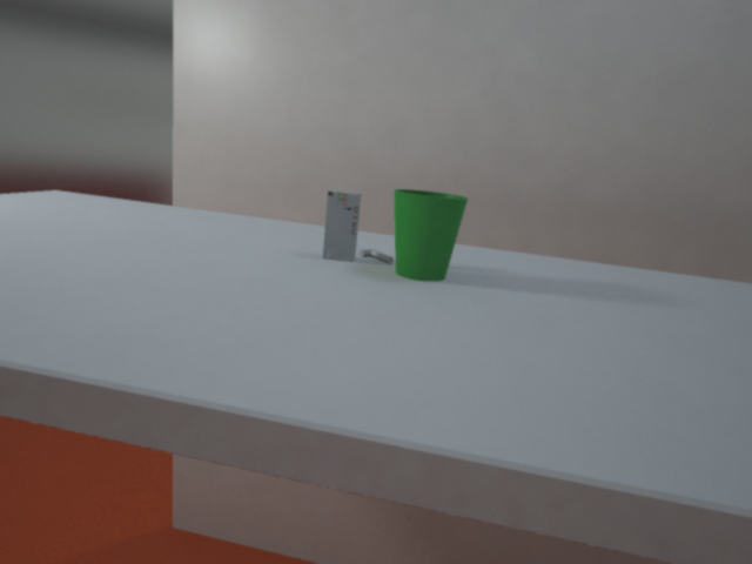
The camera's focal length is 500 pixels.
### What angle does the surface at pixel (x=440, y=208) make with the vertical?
8°.

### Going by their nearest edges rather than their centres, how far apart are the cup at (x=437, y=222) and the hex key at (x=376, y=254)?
2.1 centimeters.

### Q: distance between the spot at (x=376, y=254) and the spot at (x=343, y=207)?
6.7 centimeters.

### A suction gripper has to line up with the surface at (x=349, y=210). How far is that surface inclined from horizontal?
90°.

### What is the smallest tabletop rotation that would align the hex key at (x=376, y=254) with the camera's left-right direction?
53°.

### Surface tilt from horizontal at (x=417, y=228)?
82°.

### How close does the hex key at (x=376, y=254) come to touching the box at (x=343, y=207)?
1.5 centimeters.

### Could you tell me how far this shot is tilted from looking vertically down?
75°.

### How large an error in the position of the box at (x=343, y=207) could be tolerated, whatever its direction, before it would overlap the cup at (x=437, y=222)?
3.8 centimeters.

